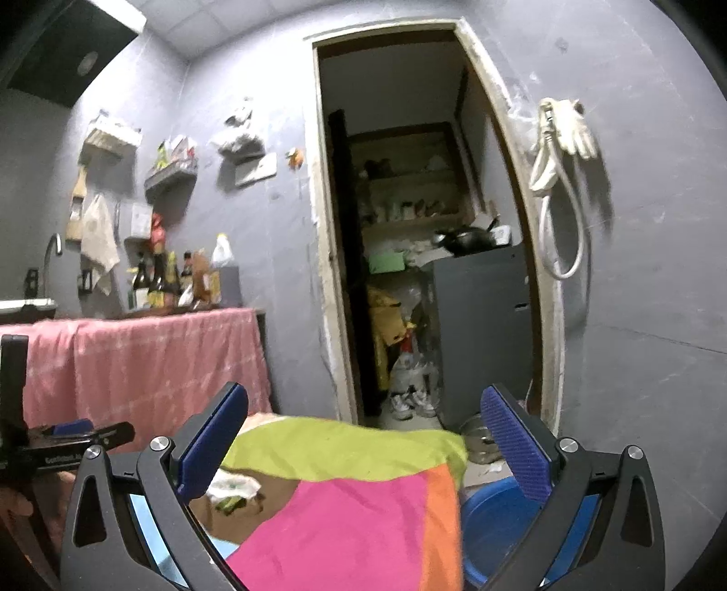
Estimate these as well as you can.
> Which object has the greater depth, the surface at x=218, y=430 or the surface at x=161, y=296?
the surface at x=161, y=296
> For this image, determine the depth of the surface at x=470, y=256.
roughly 113.1 centimetres
> Can you see whether the surface at x=249, y=442 or the surface at x=414, y=123 is farther from the camera?
the surface at x=414, y=123
> The surface at x=364, y=104 is how far from the camera?
roughly 163.6 centimetres
> Guess how far the surface at x=566, y=378 is from the lens.
roughly 72.5 centimetres
> how far is it the surface at x=364, y=104 to the surface at x=161, y=296
roughly 179.4 centimetres
> Find the distance between the surface at x=414, y=123 and the surface at x=249, y=442.
roughly 239.4 centimetres
